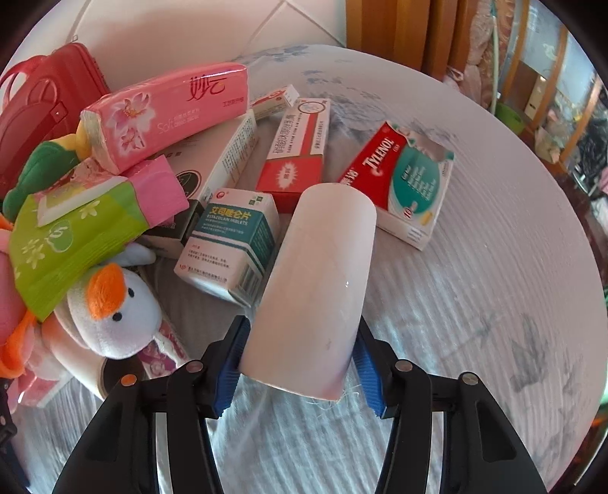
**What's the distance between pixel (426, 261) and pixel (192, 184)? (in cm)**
16.2 centimetres

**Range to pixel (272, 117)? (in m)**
0.215 metres

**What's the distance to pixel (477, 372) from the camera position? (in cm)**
10.3 centimetres

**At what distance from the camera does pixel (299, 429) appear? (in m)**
0.103 metres

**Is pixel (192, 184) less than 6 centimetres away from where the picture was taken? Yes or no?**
no

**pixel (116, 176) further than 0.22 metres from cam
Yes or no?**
no

